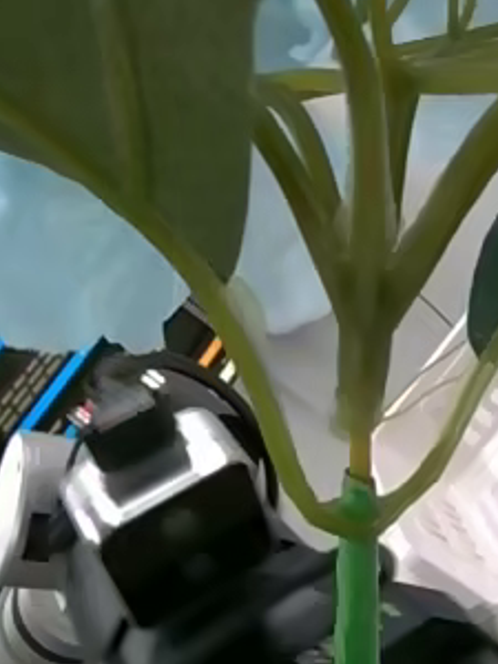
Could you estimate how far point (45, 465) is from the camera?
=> 34.2 cm
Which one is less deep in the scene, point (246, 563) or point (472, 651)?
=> point (472, 651)
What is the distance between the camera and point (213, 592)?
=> 25.9 cm
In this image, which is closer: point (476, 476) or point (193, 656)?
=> point (193, 656)
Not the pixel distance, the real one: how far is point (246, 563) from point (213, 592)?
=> 1.4 cm
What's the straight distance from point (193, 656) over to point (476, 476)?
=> 68.6 cm
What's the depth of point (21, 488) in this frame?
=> 33.8 cm
